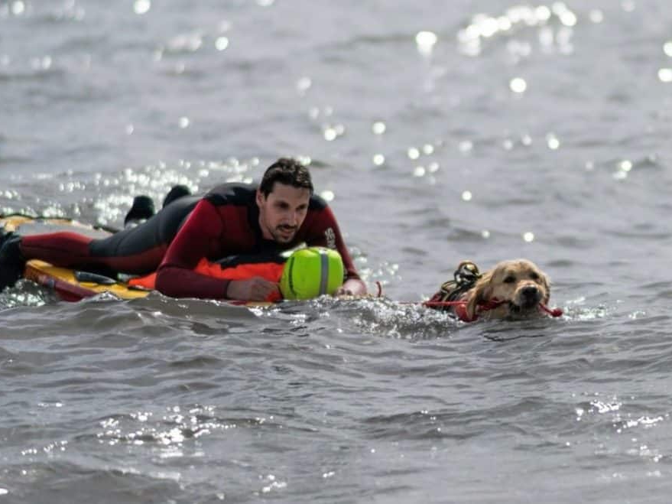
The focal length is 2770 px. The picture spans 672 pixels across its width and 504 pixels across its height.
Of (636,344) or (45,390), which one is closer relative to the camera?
(45,390)

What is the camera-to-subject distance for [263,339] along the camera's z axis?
1545 cm

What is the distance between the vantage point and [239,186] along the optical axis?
17.3 m

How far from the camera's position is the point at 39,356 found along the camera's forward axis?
1448 cm

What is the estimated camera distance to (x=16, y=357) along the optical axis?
14.4 m

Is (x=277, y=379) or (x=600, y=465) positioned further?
(x=277, y=379)

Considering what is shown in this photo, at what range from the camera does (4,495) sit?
10657mm

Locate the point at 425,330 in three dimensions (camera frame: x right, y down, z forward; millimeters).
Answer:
(531, 463, 16453)

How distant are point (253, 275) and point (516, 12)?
33697 millimetres

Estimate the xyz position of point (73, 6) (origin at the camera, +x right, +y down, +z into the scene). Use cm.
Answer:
(-482, -451, 5100)

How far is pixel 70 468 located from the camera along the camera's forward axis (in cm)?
1110

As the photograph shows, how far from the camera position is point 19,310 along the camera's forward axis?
16.4m

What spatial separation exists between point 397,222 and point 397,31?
2183cm

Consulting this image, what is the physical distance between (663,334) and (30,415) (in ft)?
16.3

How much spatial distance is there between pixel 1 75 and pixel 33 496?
1141 inches

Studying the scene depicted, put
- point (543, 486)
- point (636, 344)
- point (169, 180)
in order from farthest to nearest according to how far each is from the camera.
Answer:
point (169, 180), point (636, 344), point (543, 486)

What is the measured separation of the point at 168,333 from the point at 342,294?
175 cm

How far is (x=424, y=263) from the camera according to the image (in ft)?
73.4

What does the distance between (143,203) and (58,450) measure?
882 centimetres

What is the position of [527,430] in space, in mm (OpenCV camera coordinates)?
(851, 793, 12343)

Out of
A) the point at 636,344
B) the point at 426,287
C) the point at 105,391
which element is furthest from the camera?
the point at 426,287

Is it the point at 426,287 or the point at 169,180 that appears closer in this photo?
the point at 426,287

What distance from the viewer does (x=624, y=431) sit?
39.9 ft
